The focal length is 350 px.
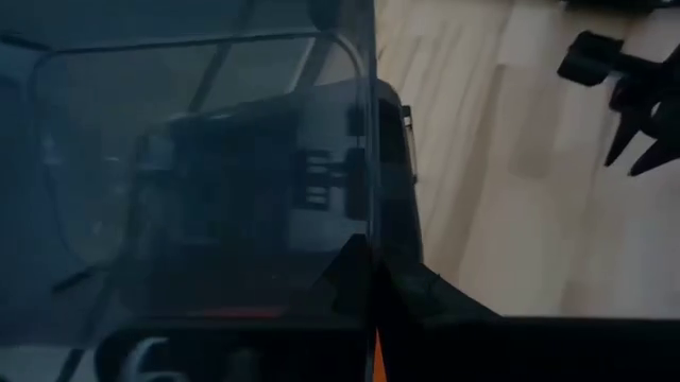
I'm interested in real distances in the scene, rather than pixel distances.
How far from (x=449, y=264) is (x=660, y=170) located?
0.255 metres

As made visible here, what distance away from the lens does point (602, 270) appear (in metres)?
0.370

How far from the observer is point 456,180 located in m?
0.432

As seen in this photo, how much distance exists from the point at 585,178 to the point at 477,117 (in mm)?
144

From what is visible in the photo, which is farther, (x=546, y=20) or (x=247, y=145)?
(x=546, y=20)

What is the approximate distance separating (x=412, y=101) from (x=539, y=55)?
0.173m

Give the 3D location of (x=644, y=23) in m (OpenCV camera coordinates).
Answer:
(0.378, -0.214, 0.427)

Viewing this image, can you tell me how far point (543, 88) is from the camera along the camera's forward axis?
436mm

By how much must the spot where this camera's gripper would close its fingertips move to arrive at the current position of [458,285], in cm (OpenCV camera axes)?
(12.5, 8.8, 29.1)

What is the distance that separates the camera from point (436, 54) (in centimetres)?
48.5

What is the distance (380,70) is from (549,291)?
357mm

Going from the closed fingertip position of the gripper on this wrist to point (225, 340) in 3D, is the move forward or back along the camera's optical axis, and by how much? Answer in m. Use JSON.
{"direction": "back", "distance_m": 0.076}

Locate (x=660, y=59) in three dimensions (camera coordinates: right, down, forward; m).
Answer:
(0.384, -0.162, 0.411)

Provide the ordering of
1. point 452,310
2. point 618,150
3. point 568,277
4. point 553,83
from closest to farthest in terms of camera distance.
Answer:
1. point 452,310
2. point 618,150
3. point 568,277
4. point 553,83

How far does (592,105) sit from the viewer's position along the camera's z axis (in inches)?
16.37

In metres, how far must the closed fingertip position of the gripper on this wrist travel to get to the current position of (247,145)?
0.126

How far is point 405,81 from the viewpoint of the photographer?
0.486m

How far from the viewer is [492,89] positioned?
1.482 ft

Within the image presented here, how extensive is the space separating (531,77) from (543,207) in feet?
0.567

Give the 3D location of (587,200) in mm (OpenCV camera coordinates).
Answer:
(280, 6, 390)

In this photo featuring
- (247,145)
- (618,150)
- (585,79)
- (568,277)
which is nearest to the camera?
(247,145)

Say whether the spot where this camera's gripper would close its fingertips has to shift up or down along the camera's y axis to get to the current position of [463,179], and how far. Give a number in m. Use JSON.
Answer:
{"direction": "up", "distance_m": 0.037}

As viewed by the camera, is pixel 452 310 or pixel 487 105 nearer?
pixel 452 310

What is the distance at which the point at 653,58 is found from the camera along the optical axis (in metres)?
0.413

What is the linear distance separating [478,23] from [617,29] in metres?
0.168

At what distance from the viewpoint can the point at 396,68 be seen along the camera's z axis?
49.4 cm
